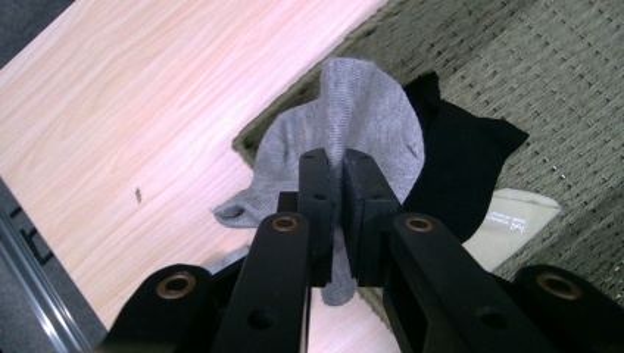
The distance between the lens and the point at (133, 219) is 33 cm.
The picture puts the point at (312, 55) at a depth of 32 cm.
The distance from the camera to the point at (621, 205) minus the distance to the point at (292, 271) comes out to 21 cm.
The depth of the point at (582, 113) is 28 cm.
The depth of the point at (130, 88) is 34 cm.
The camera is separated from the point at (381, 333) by 29 cm.
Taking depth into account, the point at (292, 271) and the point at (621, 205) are 34 cm apart.
